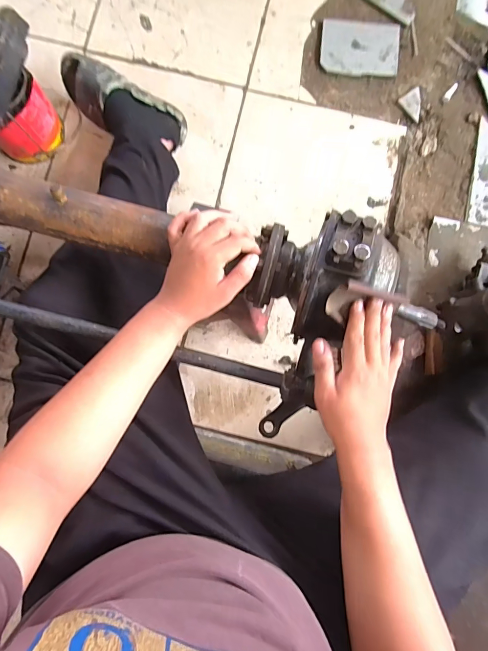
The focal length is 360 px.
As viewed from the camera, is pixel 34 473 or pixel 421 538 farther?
pixel 421 538

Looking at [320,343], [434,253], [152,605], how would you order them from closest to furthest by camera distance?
[152,605]
[320,343]
[434,253]

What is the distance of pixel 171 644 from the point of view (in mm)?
284

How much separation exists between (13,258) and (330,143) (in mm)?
780

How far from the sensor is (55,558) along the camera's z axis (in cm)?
39.1

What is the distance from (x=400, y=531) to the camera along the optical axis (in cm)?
40.6

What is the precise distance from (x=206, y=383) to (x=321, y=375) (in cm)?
42.4

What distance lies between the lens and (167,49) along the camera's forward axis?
0.871 metres

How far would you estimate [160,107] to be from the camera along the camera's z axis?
782 millimetres

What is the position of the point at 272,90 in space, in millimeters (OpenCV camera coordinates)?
(69, -562, 871)

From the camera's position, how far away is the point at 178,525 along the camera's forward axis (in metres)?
0.433

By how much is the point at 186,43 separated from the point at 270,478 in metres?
0.985

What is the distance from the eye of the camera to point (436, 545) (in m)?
0.479

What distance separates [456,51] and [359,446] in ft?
3.309

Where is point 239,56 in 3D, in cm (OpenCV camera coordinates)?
(-1.0, -64.8, 87.4)

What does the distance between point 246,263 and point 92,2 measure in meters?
0.895

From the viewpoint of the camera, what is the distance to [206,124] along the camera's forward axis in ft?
2.819

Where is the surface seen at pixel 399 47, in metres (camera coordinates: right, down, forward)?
(0.373, -0.668, 0.873)

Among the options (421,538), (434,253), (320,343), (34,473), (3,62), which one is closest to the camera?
(34,473)

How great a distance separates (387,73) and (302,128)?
243 mm

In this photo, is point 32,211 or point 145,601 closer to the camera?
point 145,601

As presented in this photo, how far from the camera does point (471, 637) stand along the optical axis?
2.425ft

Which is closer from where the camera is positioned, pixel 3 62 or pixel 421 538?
pixel 421 538
